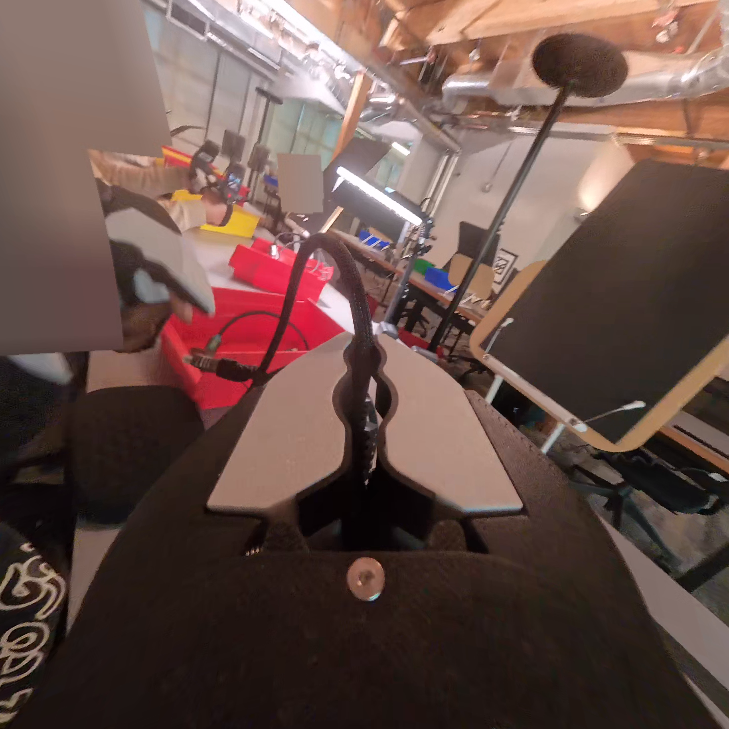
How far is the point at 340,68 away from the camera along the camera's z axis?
4.66m

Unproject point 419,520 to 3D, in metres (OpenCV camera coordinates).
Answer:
(0.012, 0.034, 0.071)

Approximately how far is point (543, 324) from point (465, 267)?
5.777ft

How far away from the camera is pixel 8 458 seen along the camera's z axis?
242 mm

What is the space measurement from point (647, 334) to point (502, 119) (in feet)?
16.34

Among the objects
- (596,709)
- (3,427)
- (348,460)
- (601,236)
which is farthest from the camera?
(601,236)

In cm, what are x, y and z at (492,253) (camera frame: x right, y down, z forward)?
(79.5, -69.0, 196.3)

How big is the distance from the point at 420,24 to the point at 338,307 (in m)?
5.01

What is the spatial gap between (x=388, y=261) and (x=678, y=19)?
295.9 cm

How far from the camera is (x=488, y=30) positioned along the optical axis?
324.8 centimetres

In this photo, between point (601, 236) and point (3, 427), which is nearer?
point (3, 427)

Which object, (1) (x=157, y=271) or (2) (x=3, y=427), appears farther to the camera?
(2) (x=3, y=427)

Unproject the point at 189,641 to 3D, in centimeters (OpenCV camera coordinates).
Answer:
(-2.3, 3.7, 4.4)

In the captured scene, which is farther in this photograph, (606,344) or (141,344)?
(606,344)

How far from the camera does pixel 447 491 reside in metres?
0.07

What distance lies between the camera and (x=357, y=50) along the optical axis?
4.10 metres

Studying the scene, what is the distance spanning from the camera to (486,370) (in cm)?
315.8

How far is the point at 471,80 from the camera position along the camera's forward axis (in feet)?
12.04

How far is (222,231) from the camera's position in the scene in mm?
1368

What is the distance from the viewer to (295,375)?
0.10 meters

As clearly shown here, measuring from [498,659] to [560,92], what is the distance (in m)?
2.06

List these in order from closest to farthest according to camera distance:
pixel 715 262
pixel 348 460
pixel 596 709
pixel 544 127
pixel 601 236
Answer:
pixel 596 709
pixel 348 460
pixel 715 262
pixel 601 236
pixel 544 127

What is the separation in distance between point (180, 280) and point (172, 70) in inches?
272.94
